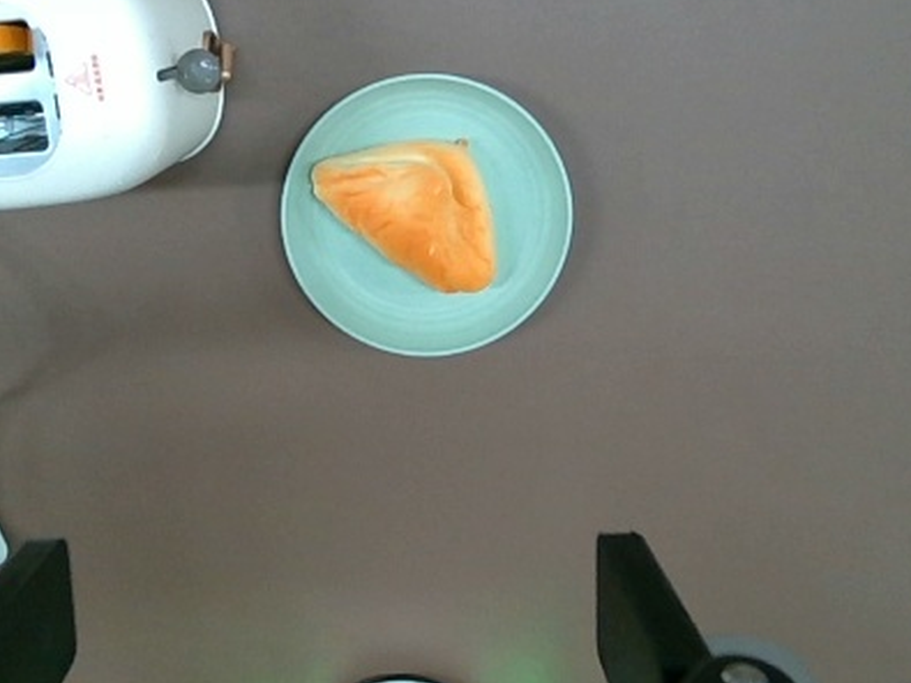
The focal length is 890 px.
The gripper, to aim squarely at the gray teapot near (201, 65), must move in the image up.
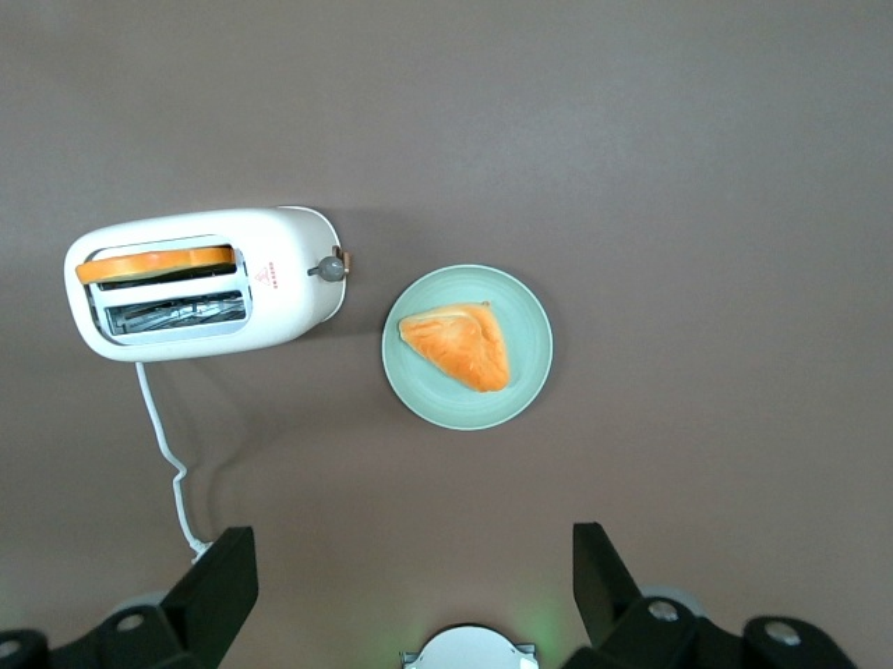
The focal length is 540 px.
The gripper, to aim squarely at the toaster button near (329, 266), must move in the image up.
